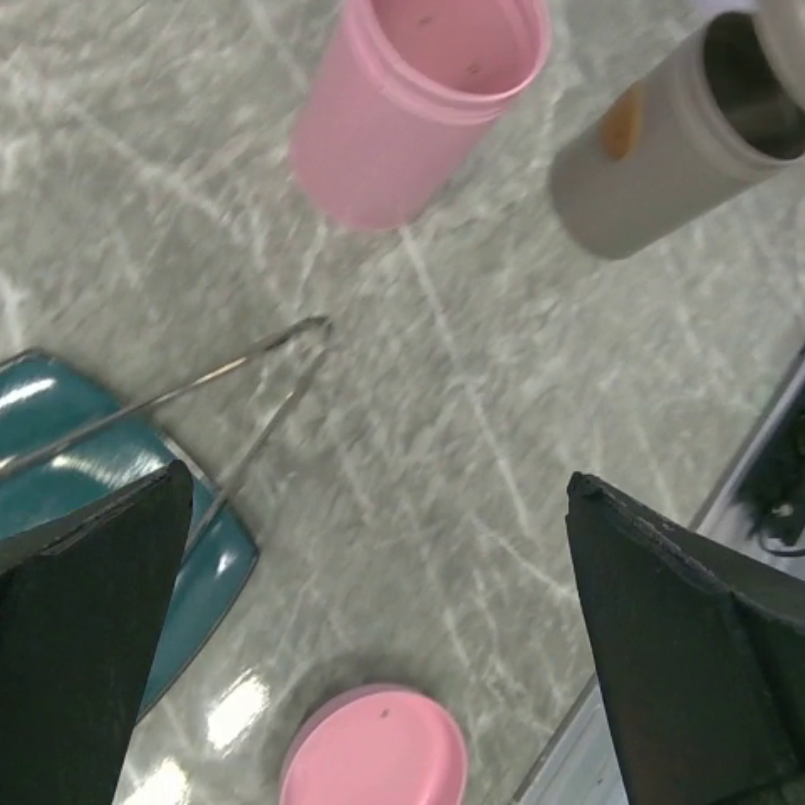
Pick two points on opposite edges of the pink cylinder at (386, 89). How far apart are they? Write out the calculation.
Real size: about 9.7 cm
Edge pixels: (322, 63), (487, 130)
Size in the image = sqrt((487 - 322)^2 + (130 - 63)^2) = 178 px
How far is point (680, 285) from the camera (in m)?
0.560
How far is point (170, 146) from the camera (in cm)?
41.6
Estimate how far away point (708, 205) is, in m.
0.441
